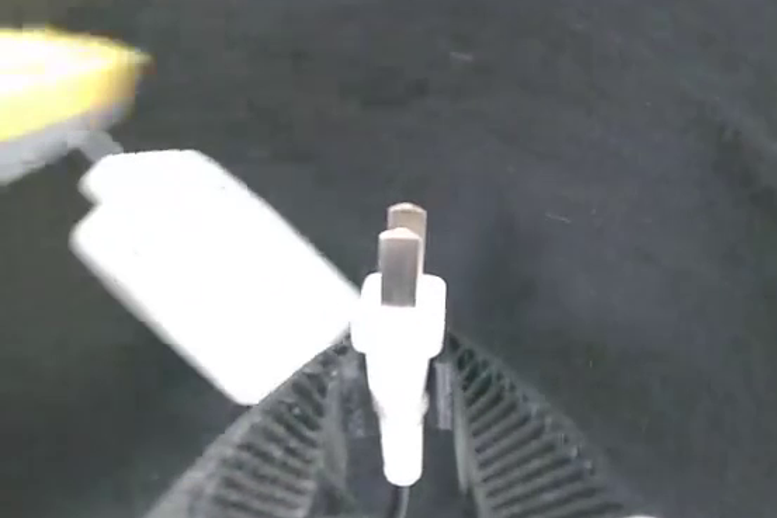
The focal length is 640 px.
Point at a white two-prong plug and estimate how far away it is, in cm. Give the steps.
Position in the image: (401, 317)
Endpoints: (351, 336), (438, 351)
Span in the image = sqrt((438 - 351)^2 + (351 - 336)^2) = 88 px
Actual span: about 1.6 cm
Distance from the camera = focal length * actual span / span in the image = 640 * 1.6 / 88 = 11.6 cm
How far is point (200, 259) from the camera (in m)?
0.12
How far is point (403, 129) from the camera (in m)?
0.15
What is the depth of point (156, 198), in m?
0.12
